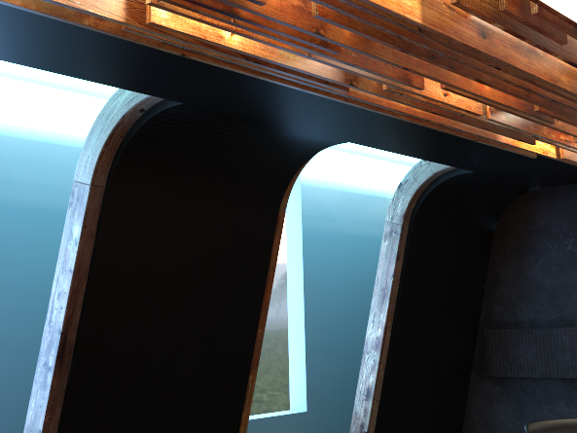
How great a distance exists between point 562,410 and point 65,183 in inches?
196

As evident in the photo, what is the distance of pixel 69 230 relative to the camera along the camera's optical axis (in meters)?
5.04

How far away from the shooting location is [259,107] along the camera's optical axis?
4786 millimetres

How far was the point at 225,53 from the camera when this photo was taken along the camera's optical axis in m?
3.37

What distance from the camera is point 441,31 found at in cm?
318

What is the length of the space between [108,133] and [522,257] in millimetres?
4981

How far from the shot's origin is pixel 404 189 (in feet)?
24.5

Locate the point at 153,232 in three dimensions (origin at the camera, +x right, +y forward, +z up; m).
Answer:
(-0.84, 5.34, -0.09)

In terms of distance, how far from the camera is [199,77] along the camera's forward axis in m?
4.15

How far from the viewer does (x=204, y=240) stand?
569cm

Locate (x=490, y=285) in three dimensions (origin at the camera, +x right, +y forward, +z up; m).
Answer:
(2.01, 8.71, -0.67)

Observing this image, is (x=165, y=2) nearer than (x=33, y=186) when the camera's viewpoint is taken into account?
Yes

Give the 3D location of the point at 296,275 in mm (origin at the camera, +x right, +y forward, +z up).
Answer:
(73, 8301, -554)

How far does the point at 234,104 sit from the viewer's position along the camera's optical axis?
4.71 m

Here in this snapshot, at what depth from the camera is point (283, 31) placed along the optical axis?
3.12m

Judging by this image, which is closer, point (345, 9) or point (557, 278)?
point (345, 9)

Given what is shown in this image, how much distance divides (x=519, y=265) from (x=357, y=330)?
5.65ft

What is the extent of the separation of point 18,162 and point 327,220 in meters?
3.53

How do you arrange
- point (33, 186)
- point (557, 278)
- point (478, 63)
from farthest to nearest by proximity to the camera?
1. point (557, 278)
2. point (33, 186)
3. point (478, 63)

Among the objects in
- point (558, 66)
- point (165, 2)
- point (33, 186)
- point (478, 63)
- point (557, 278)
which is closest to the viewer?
point (165, 2)

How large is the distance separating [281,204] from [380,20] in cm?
320

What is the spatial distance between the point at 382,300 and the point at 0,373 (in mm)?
3257

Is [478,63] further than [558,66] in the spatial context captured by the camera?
No
